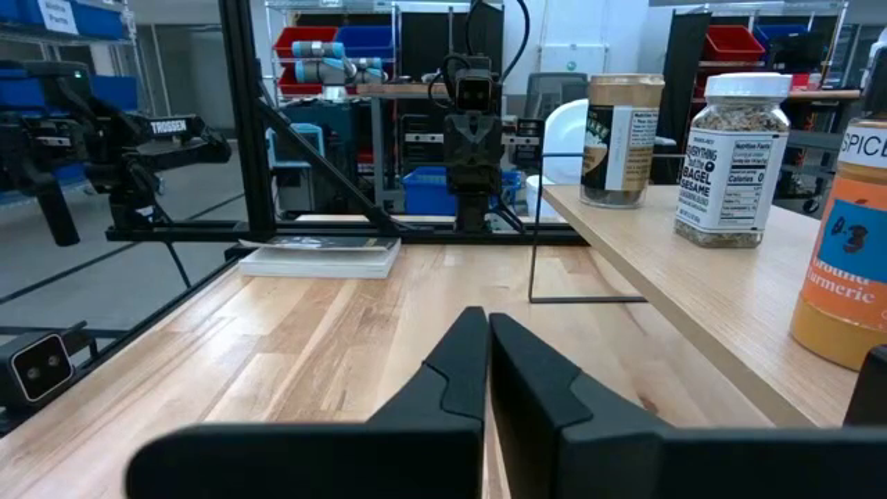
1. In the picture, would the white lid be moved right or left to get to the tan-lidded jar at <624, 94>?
left
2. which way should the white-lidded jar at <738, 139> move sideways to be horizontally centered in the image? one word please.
left
